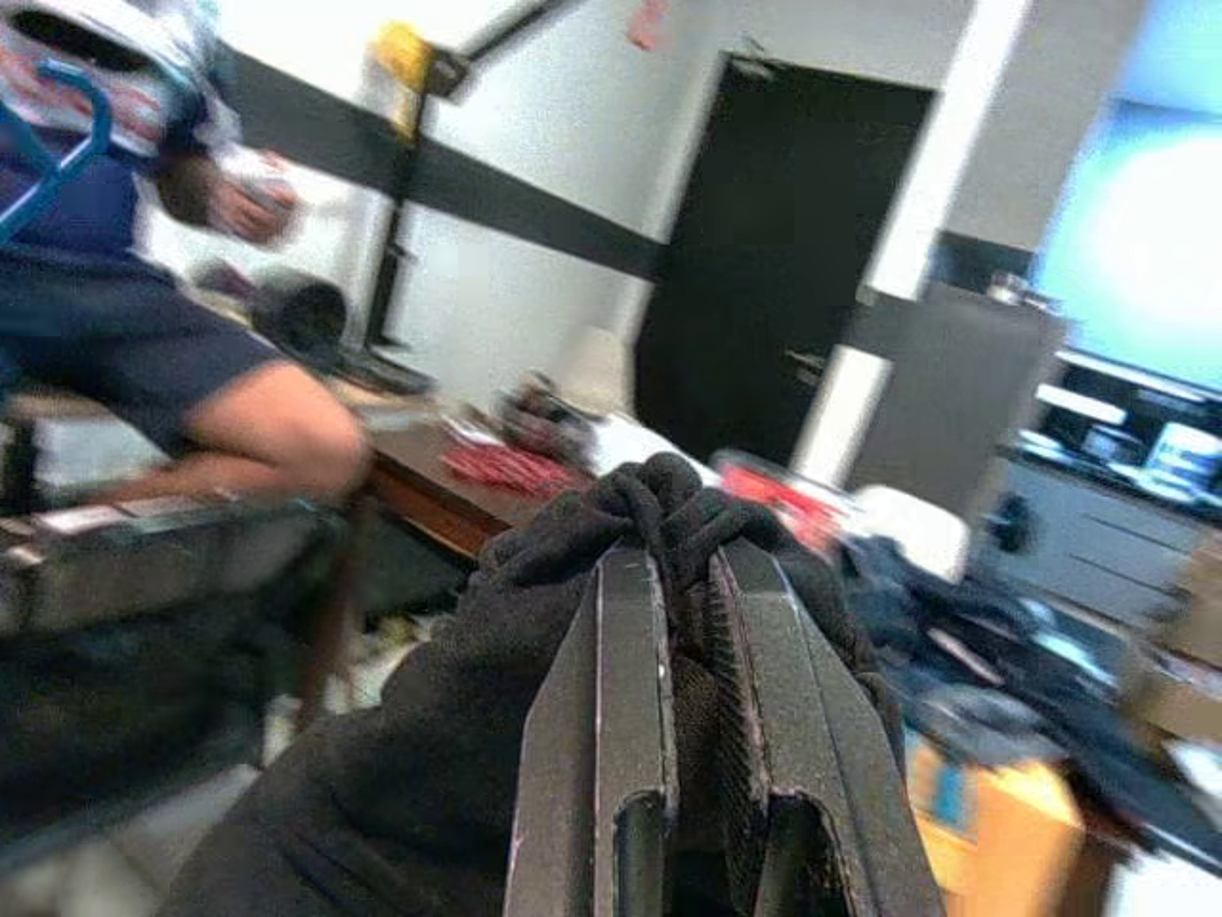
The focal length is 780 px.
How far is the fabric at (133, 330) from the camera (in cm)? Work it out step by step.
True size ≈ 17.2 cm
Endpoints: (109, 407), (152, 274)
Size in the image = √((152 - 109)² + (407 - 274)²) = 140 px
Distance = focal length · true size / size in the image = 780 · 17.2 / 140 = 95.8 cm
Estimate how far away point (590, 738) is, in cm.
7.0
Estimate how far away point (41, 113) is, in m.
0.86
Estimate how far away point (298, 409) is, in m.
0.95
